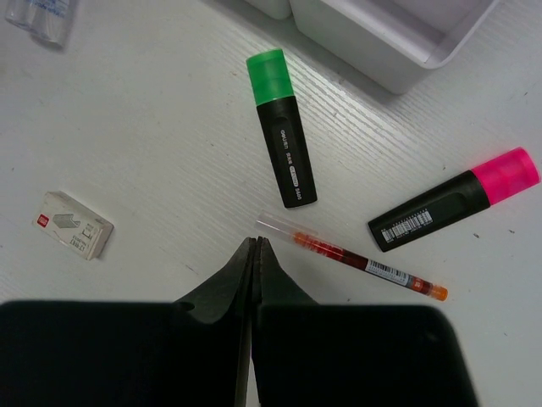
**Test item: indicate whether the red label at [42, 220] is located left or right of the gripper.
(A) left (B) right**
A

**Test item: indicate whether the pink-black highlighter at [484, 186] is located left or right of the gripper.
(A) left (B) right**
B

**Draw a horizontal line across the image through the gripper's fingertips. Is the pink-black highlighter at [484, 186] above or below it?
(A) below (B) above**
B

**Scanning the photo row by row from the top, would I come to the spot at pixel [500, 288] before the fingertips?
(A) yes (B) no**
B

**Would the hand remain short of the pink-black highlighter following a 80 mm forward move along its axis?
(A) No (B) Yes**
A

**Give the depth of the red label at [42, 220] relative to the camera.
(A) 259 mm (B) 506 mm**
A

